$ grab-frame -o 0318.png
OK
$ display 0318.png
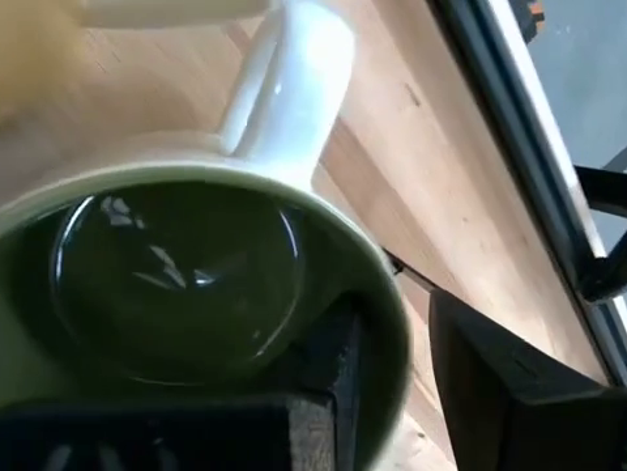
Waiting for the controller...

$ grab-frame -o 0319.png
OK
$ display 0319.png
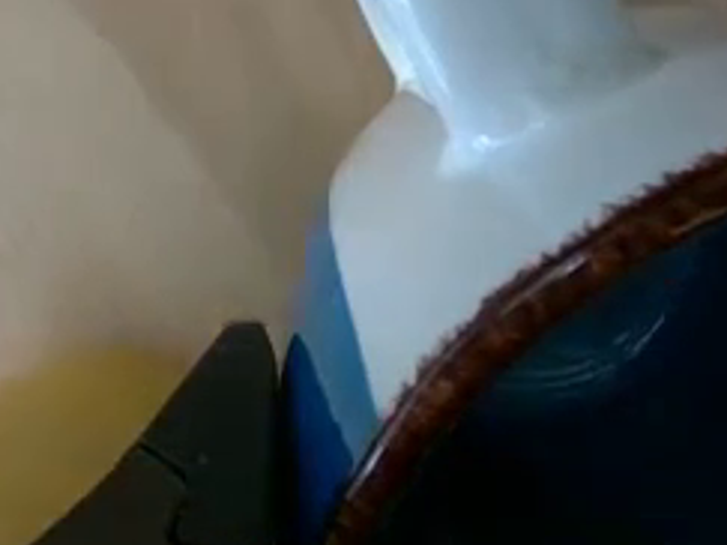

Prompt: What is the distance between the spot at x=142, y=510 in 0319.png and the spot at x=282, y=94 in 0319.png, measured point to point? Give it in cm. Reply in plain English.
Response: 11.0 centimetres

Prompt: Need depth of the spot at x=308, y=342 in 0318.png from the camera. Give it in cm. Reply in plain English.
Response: The depth is 7.6 centimetres.

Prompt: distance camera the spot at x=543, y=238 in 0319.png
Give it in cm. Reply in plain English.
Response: 6.8 centimetres from the camera.

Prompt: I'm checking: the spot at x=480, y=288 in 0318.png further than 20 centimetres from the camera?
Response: yes

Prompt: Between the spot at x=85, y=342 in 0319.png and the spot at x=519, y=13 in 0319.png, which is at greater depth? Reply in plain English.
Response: The spot at x=85, y=342 in 0319.png is more distant.

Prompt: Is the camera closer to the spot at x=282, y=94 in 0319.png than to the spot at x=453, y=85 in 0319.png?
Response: no

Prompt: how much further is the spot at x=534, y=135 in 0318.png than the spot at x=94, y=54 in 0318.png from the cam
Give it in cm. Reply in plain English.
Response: Roughly 7.3 centimetres farther from the camera.

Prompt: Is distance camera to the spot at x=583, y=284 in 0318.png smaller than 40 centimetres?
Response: yes

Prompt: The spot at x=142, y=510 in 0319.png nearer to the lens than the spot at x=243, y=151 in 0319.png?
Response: yes

